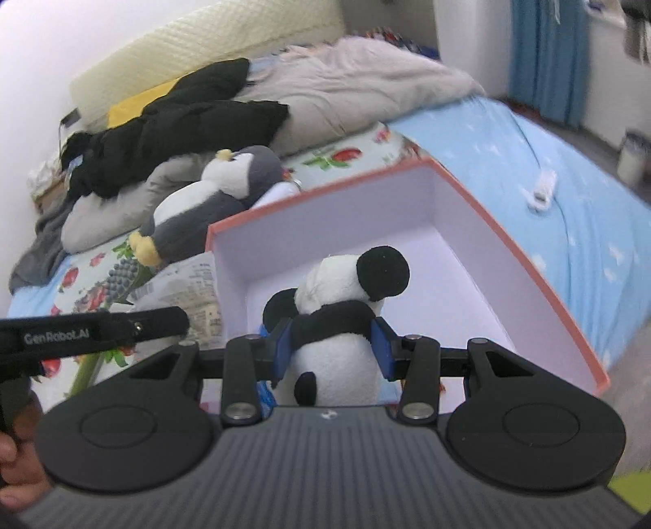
> The surface at (469, 356) is how far from the orange box seen at (541, 281)?
A. 30.2 centimeters
B. 19.3 centimeters
C. 12.3 centimeters
D. 47.4 centimeters
B
> Can you tell me whether the penguin plush seen at (208, 212) or the small black-and-white panda plush seen at (340, 322) is closer to the camera?
A. the penguin plush
B. the small black-and-white panda plush
B
> Of the beige quilt seen at (350, 90) and the orange box seen at (541, 281), which one is farther from the camera?
A. the orange box
B. the beige quilt
B
> For this image, determine the depth of the surface at (409, 169).
A. 67.0 centimeters
B. 37.4 centimeters
C. 120.2 centimeters
B
> What's the distance to the surface at (344, 84) from the camera position?
A. 53.9 centimeters
B. 77.6 centimeters
B
> Could you estimate how far the surface at (405, 275) is from the camera?
A. 86.5 centimeters
B. 26.2 centimeters
C. 47.6 centimeters
D. 14.4 centimeters
D
> Give me the range from the camera to the surface at (461, 298).
A. 49.3 centimeters
B. 34.9 centimeters
B
> The surface at (101, 372) and the surface at (512, 37): which of them is farther from the lens?
A. the surface at (512, 37)
B. the surface at (101, 372)
A
